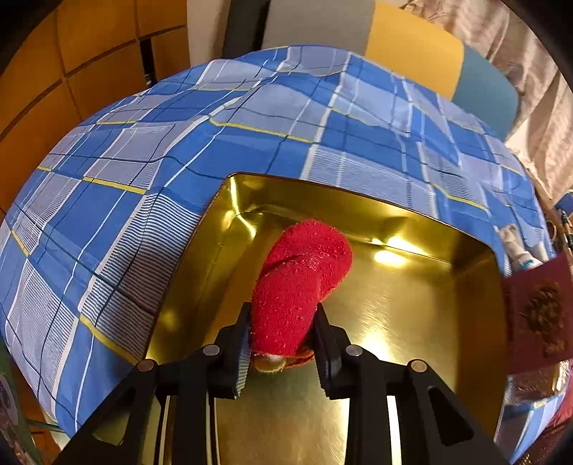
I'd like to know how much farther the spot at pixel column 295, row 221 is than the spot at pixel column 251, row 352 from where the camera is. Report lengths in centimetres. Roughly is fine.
roughly 10 cm

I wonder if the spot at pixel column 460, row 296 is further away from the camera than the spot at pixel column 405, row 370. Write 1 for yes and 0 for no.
1

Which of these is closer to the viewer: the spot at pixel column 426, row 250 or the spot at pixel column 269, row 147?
the spot at pixel column 426, row 250

